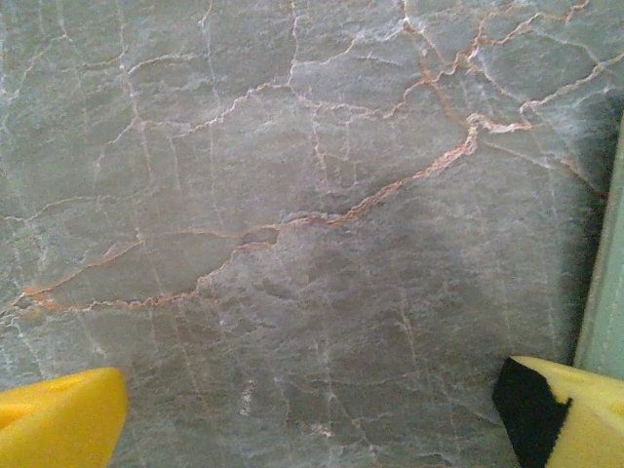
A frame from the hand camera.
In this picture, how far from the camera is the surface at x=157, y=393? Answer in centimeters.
10.4 centimeters
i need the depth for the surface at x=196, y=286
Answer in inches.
4.0 inches
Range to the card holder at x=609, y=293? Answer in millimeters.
89 millimeters
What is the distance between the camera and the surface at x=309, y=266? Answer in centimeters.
9.7 centimeters
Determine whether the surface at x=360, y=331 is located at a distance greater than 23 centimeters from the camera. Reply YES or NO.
NO
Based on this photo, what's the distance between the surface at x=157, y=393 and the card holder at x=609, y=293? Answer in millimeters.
117 millimeters
